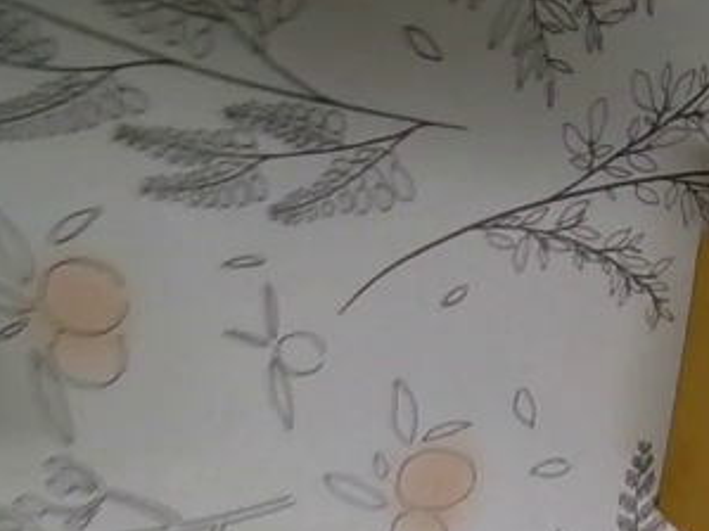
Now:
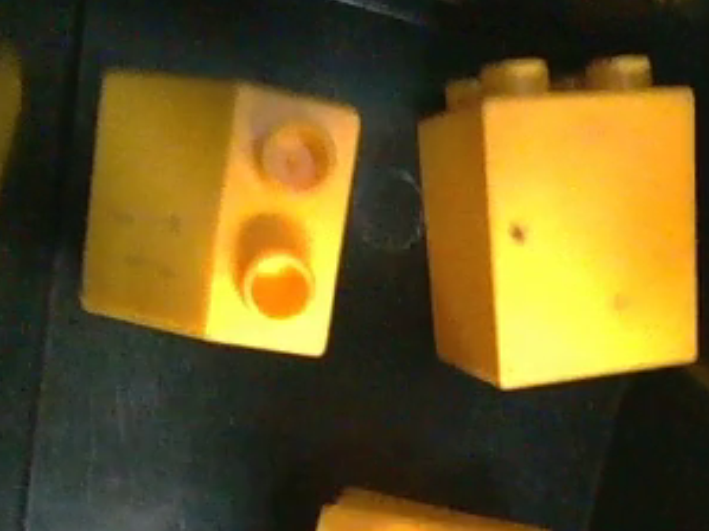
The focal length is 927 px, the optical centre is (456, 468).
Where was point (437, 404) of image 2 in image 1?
out of view
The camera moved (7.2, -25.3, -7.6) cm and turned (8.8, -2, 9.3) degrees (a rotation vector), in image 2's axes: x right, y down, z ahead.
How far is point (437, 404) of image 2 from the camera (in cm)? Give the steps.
In image 1: out of view, so can't triangulate
Depth by eye ≈ 16.1 cm
